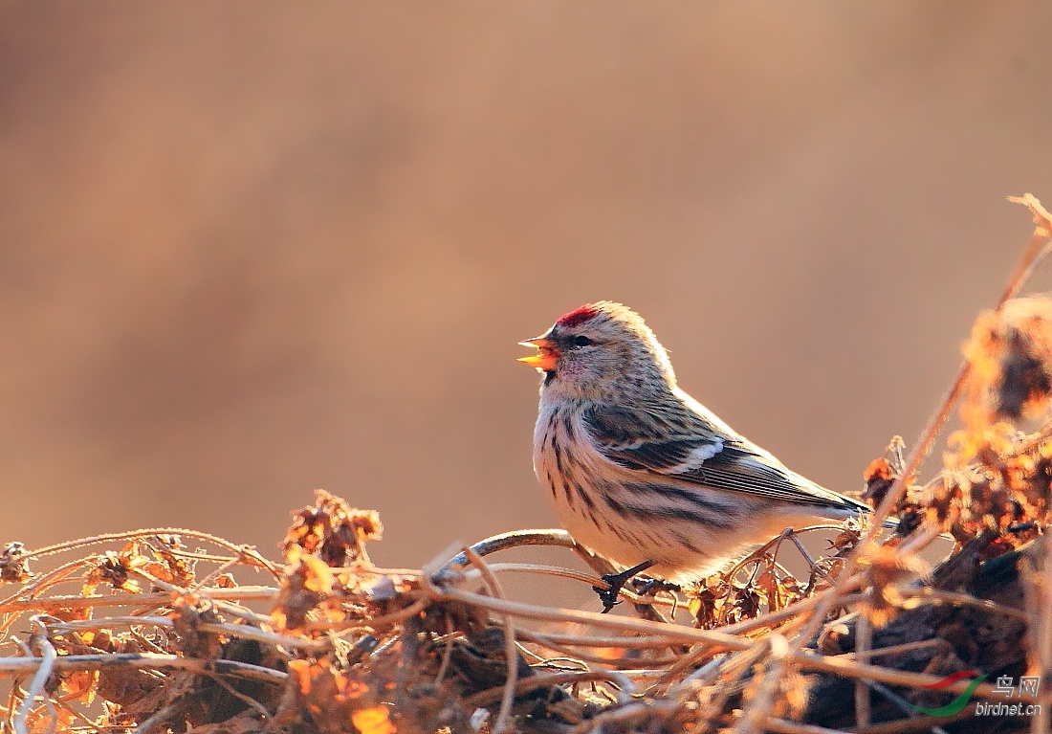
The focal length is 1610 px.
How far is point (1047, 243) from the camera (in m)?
0.260
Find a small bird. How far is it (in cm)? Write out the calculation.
Pixel: (654, 456)
Edges: (522, 343), (761, 542)
Size in the image = √((761 − 522)² + (542 − 343)²) = 311 px
Real size ≈ 8.4 cm
Distance = focal length × real size / size in the image = 1610 × 8.4 / 311 = 43.5 cm
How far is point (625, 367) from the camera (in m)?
0.476
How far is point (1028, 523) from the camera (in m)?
0.275
